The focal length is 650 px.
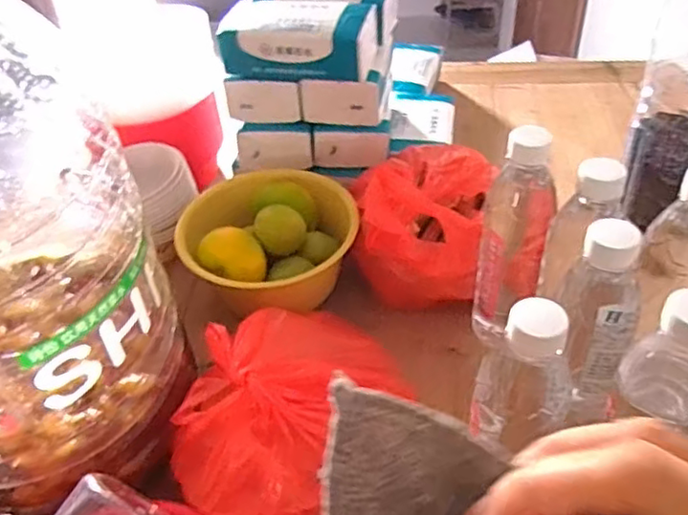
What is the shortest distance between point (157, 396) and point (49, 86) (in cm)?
29.2

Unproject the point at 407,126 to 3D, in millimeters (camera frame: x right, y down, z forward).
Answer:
(83, -174, 855)

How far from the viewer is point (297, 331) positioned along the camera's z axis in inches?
22.68

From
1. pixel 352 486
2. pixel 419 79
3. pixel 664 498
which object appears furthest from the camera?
pixel 419 79

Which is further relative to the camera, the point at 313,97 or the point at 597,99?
the point at 597,99

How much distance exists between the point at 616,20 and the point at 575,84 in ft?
2.16

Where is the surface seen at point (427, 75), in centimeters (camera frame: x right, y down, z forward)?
(12.2, -26.6, 94.4)

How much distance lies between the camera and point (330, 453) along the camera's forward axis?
0.18 m

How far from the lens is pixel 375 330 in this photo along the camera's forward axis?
0.68m

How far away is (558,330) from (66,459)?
1.162ft

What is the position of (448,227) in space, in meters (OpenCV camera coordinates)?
(0.094, -0.027, 0.586)

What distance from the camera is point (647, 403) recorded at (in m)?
0.44

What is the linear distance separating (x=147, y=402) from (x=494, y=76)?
2.606ft

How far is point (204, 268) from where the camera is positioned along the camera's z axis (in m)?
0.63

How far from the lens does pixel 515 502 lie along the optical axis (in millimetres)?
170

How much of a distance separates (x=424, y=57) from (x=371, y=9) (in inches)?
11.51

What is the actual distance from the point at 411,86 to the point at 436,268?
0.43 metres

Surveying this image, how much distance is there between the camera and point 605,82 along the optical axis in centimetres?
101.7

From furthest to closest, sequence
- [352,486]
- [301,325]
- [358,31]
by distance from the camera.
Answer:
[358,31]
[301,325]
[352,486]

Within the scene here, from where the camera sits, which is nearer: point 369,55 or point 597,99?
point 369,55

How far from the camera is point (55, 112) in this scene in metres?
0.58

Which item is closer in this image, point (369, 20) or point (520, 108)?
point (369, 20)

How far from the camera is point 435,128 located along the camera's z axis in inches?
32.77
